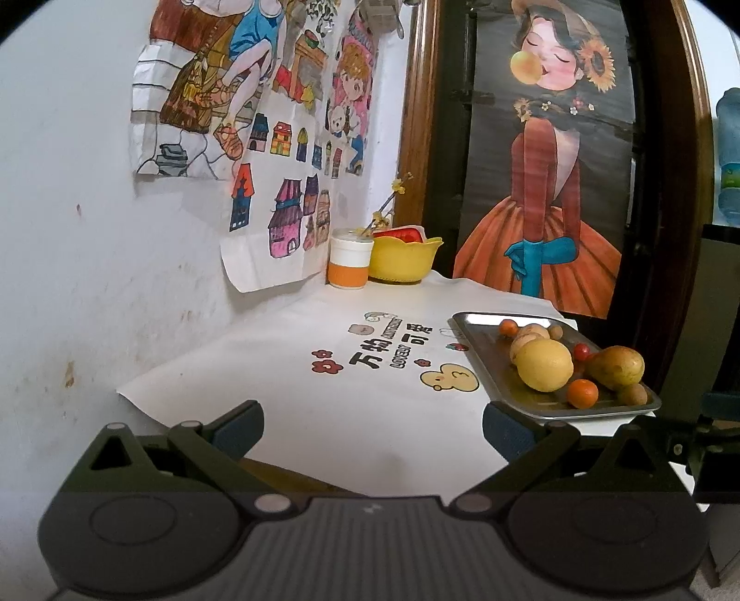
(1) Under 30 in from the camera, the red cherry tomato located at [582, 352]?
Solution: yes
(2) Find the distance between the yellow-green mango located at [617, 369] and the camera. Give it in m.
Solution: 0.300 m
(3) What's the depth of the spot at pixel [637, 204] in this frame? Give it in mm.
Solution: 870 mm
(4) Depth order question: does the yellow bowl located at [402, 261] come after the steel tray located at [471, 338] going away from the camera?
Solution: yes
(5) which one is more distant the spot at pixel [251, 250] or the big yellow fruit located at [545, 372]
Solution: the spot at pixel [251, 250]
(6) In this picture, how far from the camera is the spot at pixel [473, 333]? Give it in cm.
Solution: 48.2 cm
